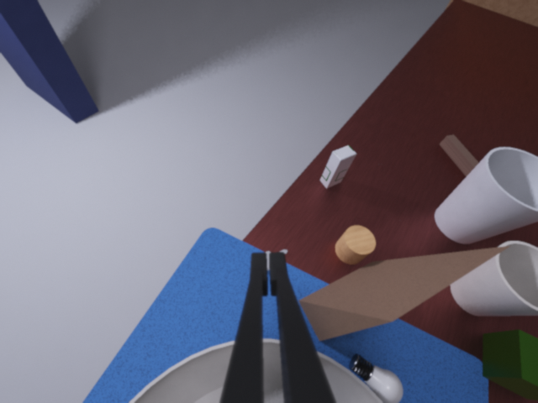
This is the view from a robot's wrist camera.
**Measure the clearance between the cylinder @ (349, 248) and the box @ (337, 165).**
7.7 cm

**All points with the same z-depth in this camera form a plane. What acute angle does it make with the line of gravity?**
57 degrees

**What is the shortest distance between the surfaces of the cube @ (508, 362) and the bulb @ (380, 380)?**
9.8 cm

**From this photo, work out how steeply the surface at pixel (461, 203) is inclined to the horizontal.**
83 degrees

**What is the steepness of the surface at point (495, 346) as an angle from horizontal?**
90 degrees

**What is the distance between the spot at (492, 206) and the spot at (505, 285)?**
8.5 cm

